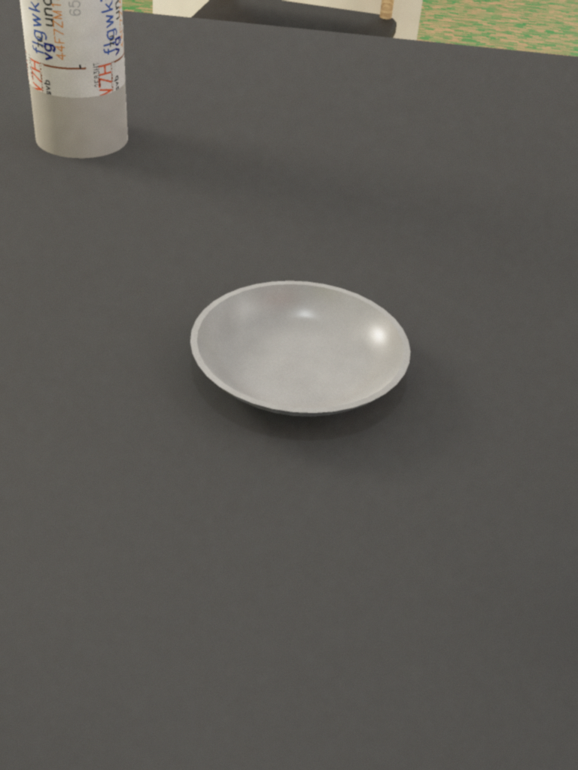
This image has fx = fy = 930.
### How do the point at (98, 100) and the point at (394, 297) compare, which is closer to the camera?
the point at (394, 297)

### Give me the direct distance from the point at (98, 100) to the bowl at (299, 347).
roughly 0.239 m

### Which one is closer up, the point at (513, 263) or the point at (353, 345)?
the point at (353, 345)

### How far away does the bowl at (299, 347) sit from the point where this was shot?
roughly 0.446 m

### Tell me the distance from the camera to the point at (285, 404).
roughly 0.412 m

